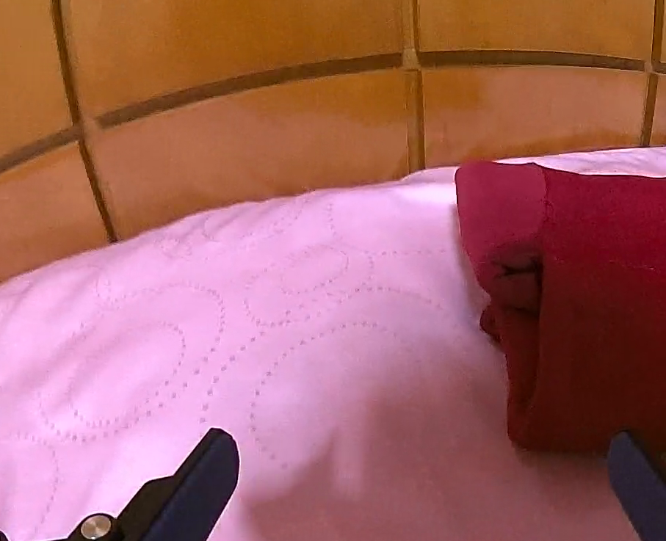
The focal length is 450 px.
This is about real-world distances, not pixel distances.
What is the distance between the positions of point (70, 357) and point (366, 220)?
11.12 inches

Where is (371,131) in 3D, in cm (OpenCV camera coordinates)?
(4.0, -15.9, 49.9)

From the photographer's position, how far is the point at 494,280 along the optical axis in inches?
8.56

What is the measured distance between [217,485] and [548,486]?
15.4 cm

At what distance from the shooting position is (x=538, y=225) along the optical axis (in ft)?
0.865

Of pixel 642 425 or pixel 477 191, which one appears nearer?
pixel 642 425

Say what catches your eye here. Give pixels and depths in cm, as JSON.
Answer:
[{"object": "bedspread", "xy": [200, 374], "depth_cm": 27.4}, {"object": "headboard", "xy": [245, 0], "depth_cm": 40.0}]

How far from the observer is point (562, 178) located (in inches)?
12.32

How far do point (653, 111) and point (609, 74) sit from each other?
11.7 cm

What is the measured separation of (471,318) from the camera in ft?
0.914

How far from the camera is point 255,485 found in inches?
7.95

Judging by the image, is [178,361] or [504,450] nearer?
[504,450]

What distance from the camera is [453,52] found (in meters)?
0.458

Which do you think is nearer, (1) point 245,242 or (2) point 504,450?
(2) point 504,450

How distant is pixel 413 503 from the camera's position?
7.11 inches

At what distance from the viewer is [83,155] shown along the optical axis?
1.479 feet

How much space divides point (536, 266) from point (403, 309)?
105 mm

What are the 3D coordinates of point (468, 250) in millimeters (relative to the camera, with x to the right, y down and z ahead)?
(81, -12, 260)
